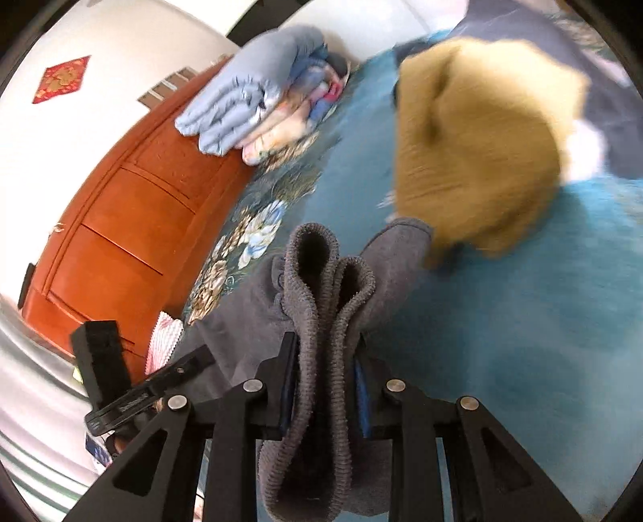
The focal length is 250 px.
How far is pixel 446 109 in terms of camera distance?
0.181 meters

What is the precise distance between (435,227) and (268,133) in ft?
2.685

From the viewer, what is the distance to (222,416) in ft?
0.206

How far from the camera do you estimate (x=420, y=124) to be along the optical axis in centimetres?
21.3

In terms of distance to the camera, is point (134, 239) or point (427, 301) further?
point (134, 239)

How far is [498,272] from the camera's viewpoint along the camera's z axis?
0.547 feet

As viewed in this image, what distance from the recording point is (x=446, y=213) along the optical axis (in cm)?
18.0

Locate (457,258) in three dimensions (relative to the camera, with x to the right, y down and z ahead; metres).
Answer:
(0.128, -0.016, 0.203)

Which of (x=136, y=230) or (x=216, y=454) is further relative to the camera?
(x=136, y=230)

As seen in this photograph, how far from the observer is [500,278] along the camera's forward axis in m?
0.163

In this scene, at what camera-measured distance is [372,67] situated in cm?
80.0

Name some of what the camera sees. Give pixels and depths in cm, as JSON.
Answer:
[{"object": "mustard-yellow knit sweater", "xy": [478, 153], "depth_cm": 16.4}, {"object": "orange wooden headboard", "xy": [133, 209], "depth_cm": 65.0}]

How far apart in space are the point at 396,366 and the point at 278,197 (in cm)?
54.9

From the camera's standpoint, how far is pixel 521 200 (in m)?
0.131

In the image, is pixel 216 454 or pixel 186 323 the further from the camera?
pixel 186 323

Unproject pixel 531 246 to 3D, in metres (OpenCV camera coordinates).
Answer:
(0.177, -0.024, 0.150)

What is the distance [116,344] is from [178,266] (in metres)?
0.605

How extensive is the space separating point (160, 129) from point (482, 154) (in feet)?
3.508
